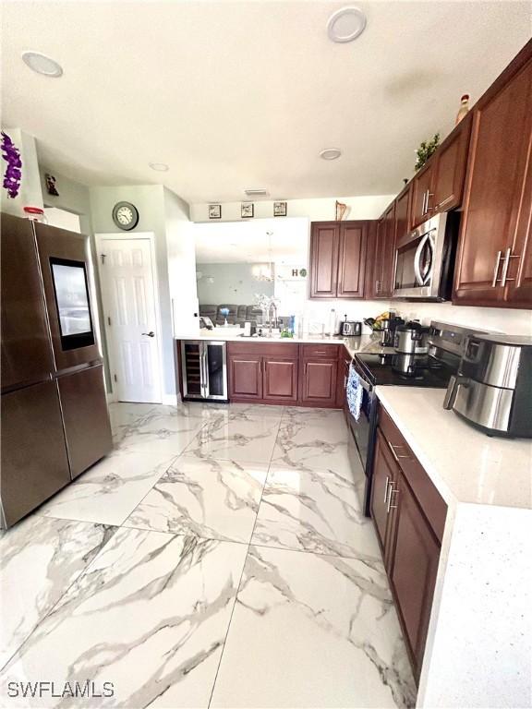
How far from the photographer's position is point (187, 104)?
184cm

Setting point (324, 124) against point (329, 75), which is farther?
point (324, 124)

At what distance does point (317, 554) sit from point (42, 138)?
12.1 ft

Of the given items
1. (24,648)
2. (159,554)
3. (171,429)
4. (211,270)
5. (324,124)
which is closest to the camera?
(24,648)

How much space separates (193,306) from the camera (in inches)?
163

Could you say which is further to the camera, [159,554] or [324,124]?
[324,124]

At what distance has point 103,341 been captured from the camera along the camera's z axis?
3619 mm

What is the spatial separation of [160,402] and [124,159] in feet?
9.01

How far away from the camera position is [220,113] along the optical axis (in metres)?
1.92

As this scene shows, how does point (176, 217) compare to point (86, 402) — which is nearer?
point (86, 402)

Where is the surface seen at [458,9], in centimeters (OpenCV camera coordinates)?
(85, -153, 123)

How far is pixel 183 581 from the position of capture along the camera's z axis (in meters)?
1.41

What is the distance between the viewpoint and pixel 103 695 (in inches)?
39.8

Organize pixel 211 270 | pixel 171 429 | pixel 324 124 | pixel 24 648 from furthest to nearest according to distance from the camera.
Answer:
1. pixel 211 270
2. pixel 171 429
3. pixel 324 124
4. pixel 24 648

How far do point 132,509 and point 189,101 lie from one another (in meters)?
2.75

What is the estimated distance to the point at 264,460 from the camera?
2.46 metres

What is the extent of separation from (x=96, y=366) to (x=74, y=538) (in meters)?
1.21

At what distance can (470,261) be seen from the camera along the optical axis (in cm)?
131

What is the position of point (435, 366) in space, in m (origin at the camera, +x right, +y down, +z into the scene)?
(1.15, 0.08, 1.88)

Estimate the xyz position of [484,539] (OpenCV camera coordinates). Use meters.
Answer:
(0.55, 0.46, 0.69)

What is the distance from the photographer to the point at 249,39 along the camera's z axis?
1378 mm

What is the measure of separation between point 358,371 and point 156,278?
8.89ft

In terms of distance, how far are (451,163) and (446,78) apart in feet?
1.90
